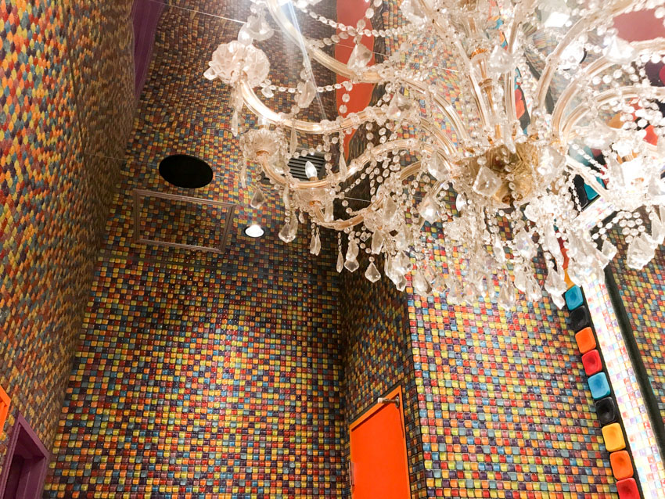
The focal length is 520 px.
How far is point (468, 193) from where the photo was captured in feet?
5.57

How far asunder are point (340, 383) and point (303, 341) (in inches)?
15.7

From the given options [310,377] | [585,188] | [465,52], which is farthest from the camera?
[310,377]

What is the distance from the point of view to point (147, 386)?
10.9 feet

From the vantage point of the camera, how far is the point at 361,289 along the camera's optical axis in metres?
3.63

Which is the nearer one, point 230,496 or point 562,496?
point 562,496

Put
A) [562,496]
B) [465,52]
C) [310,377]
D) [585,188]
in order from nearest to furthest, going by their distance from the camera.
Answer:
1. [465,52]
2. [562,496]
3. [585,188]
4. [310,377]

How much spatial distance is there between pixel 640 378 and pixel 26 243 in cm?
297

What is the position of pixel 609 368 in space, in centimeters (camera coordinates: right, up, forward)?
(150, -65, 281)

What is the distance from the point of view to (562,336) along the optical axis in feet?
10.00

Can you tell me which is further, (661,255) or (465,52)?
(661,255)

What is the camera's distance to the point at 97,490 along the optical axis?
297 cm

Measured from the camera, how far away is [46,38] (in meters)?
2.06

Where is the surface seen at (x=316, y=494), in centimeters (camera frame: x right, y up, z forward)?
(-10, -156, 330)

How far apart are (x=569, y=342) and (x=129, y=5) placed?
3.39m

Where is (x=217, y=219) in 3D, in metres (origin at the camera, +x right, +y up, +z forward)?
(-0.87, 0.23, 3.91)

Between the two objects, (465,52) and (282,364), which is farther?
(282,364)

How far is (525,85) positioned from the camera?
172 centimetres

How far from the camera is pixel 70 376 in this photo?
320 cm

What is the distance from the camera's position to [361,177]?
198 centimetres

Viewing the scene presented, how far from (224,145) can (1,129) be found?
242 centimetres

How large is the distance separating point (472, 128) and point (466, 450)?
166 centimetres

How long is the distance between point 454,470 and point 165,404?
6.01 feet
